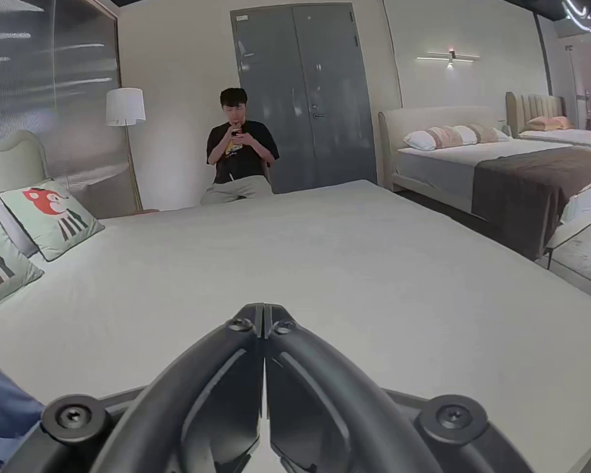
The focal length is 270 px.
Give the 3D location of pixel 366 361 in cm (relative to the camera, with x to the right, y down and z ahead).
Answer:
(10.8, 19.1, 38.0)

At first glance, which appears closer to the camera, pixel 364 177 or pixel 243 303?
pixel 243 303

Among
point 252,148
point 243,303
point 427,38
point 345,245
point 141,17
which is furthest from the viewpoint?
point 427,38

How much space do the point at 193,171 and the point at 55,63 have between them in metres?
1.825

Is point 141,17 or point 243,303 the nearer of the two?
point 243,303

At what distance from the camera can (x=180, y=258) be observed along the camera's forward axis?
790 millimetres

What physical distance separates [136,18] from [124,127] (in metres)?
1.368

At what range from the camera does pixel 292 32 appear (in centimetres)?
243.1

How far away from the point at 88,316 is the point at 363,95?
10.506 feet

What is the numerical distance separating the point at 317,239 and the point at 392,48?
3085mm

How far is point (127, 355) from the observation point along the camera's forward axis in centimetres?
40.6

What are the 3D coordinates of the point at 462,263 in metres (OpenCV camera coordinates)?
(0.391, 0.078, 0.567)

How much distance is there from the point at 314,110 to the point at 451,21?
2.475 metres

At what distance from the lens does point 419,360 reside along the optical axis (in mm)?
361

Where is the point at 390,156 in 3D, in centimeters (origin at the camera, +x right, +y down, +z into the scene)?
(110.0, -87.5, 291.1)

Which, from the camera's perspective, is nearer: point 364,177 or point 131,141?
point 131,141

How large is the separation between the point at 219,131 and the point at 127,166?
54.71 inches

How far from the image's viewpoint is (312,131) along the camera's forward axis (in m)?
2.876

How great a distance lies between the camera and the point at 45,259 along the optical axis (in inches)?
31.17

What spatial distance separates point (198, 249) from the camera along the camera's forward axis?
2.769ft

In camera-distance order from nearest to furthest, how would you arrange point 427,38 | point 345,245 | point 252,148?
1. point 345,245
2. point 252,148
3. point 427,38

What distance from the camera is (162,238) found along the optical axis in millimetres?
977

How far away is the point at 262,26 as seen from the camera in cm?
236.4
